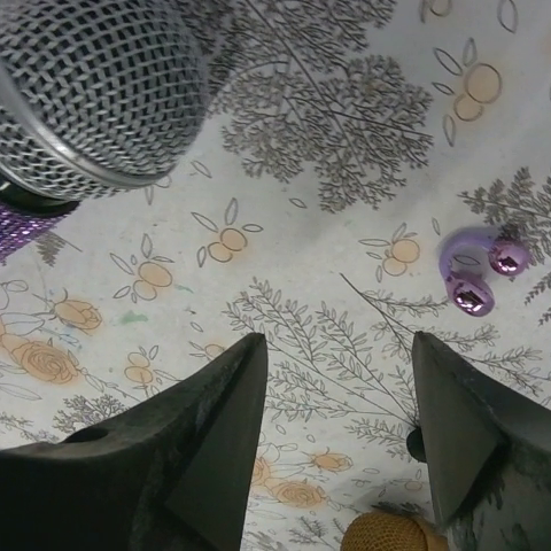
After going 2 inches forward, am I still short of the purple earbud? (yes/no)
no
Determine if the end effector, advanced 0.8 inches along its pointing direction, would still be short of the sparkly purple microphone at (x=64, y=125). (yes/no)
no
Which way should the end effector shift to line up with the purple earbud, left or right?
right
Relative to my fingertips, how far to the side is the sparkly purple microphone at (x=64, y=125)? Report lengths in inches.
left 2.2 inches
